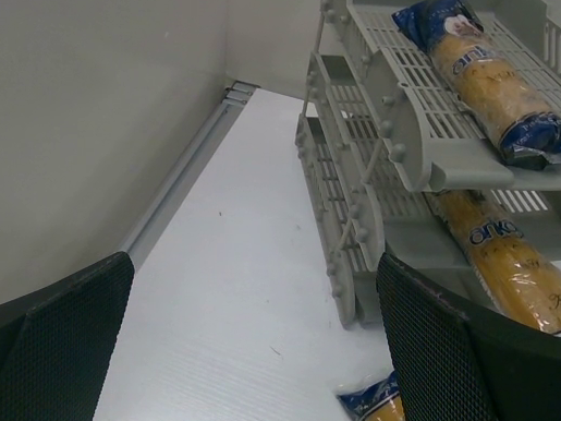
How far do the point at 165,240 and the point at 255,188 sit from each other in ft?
0.479

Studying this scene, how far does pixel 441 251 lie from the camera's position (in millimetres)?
398

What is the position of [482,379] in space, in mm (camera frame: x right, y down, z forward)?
(34, 28, 72)

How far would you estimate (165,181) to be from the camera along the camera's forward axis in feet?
1.967

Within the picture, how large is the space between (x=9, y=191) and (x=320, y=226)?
1.127 feet

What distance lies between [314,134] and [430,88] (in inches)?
8.71

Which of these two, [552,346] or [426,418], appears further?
[426,418]

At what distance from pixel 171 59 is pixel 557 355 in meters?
0.570

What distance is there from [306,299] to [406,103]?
250mm

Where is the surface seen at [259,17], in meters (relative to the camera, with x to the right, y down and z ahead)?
(-0.033, -0.304, 0.675)

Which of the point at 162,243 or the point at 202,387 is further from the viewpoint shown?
the point at 162,243

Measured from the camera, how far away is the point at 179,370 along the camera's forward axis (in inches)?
16.21

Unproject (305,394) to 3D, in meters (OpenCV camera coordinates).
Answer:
(0.024, 0.177, 0.412)

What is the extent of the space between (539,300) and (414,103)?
18.9 centimetres

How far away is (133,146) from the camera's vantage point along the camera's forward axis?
20.59 inches

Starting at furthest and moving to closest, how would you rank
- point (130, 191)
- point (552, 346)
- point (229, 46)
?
point (229, 46), point (130, 191), point (552, 346)

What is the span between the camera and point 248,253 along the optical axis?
51.4 cm

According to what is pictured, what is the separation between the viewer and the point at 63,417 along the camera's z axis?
0.330ft

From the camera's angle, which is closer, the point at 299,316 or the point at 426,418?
the point at 426,418

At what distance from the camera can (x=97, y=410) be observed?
1.239 feet

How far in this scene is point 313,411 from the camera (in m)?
0.403

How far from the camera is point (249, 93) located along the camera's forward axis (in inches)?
29.21

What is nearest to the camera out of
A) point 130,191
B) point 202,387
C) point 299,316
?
point 202,387
